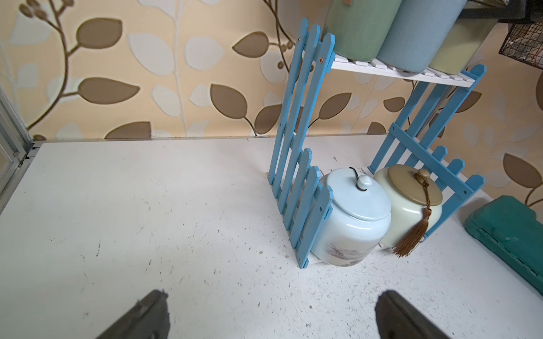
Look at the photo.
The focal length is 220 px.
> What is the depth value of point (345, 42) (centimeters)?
26.5
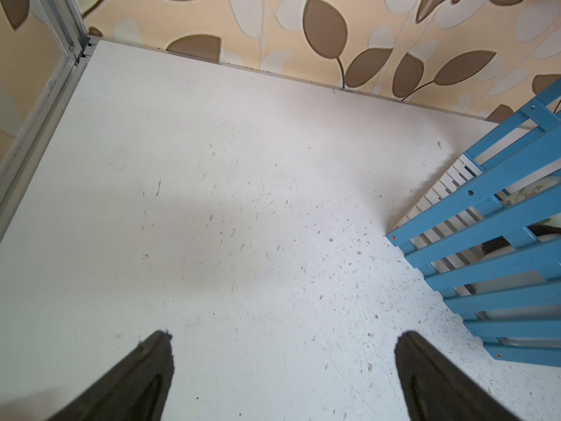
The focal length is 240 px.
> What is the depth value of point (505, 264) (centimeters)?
23.9
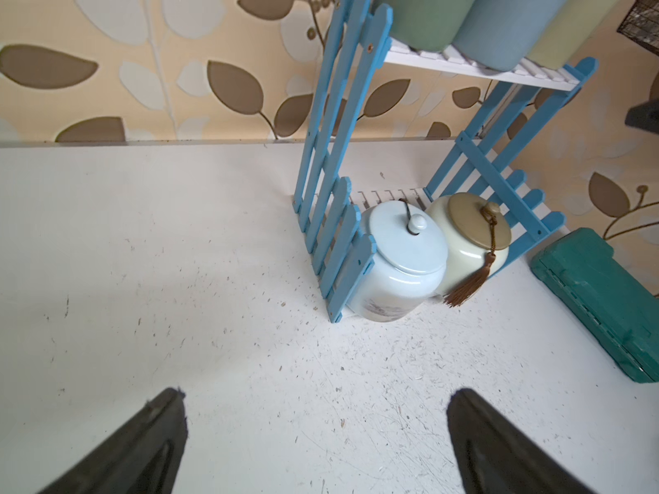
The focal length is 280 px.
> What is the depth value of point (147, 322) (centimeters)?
31.1
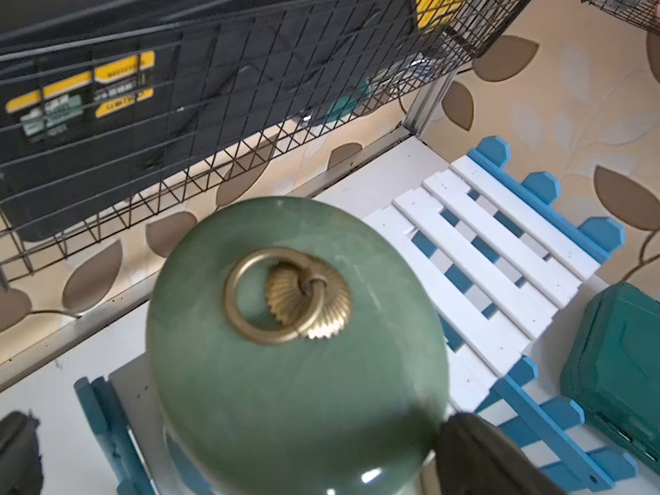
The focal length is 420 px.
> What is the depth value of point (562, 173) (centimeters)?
76.2
